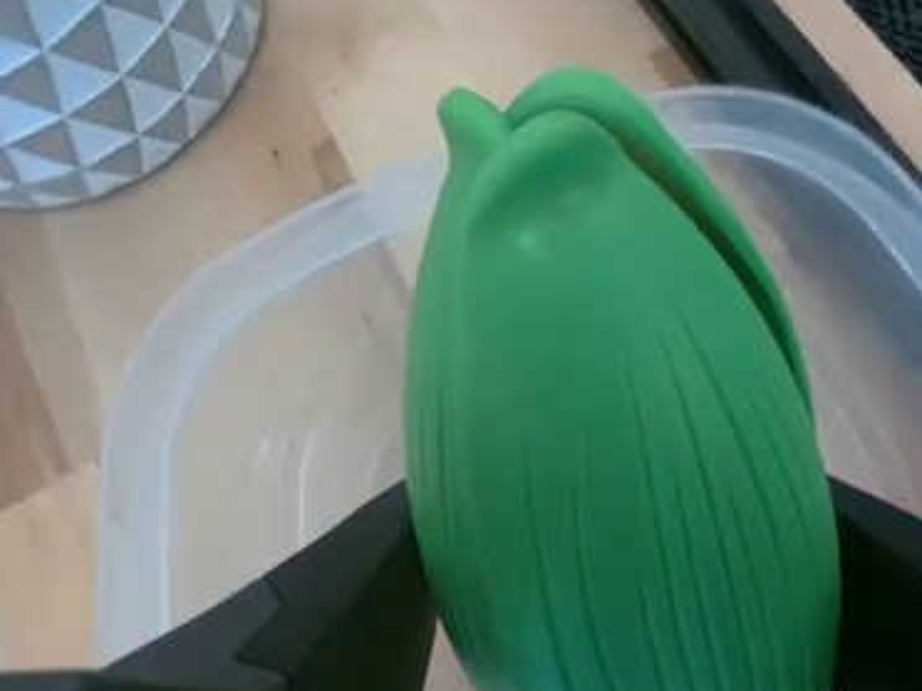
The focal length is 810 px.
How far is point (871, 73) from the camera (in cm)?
20.7
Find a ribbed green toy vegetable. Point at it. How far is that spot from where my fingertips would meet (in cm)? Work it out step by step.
Where the fingertips would meet: at (616, 503), depth: about 10.9 cm
Ribbed green toy vegetable: at (615, 409), depth: about 7.2 cm
Forward = object depth - fingertip depth = 7.2 - 10.9 = -3.7 cm
Right of the fingertips: about -0.4 cm
Down from the fingertips: about -1.5 cm
Total distance = sqrt(forward^2 + right^2 + down^2) = sqrt((-3.7)^2 + (-0.4)^2 + (-1.5)^2) = 4.0 cm
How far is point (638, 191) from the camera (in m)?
0.074
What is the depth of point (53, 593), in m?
0.200
